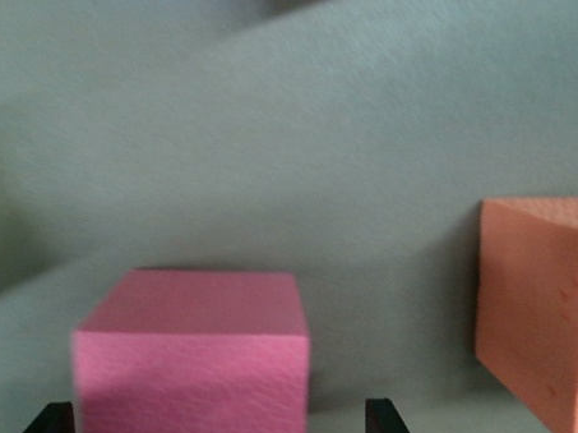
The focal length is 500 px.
Q: Which way should the orange block seen at (567, 330) slide to reach the nearer side edge of the photo, left or right?
A: Right
Q: Should a planner that only sees the right half of the picture be able to grasp the orange block seen at (567, 330)?
A: Yes
